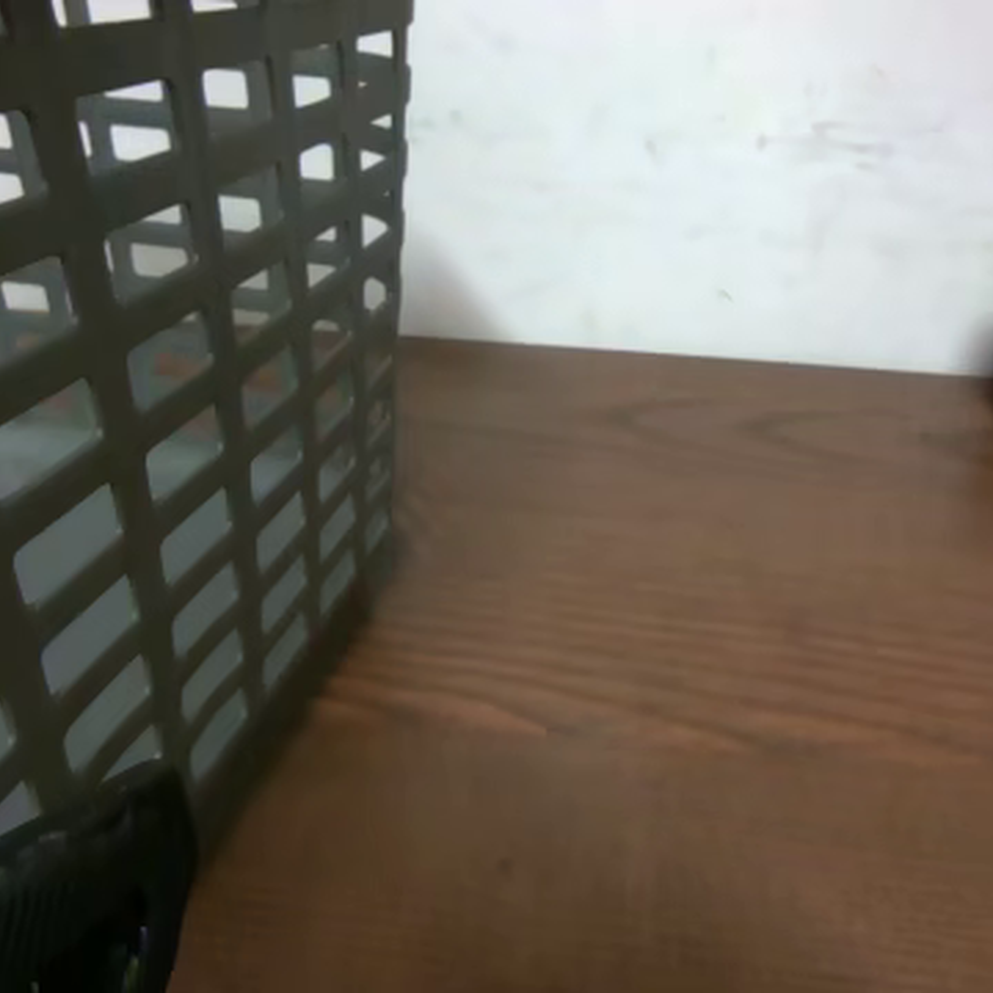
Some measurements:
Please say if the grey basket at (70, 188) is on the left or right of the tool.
left
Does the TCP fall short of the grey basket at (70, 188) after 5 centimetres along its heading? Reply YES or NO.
YES
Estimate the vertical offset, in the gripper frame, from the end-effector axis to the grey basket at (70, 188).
up 5.3 centimetres
